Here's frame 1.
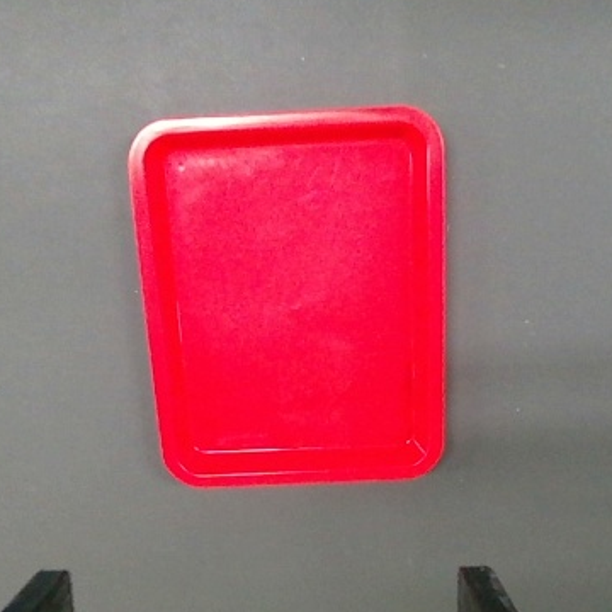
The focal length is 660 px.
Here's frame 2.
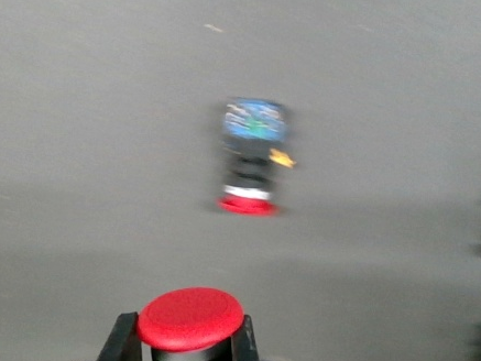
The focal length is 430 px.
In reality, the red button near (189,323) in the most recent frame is 3.7 cm wide.
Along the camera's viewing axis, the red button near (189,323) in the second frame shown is 14.8 cm out.
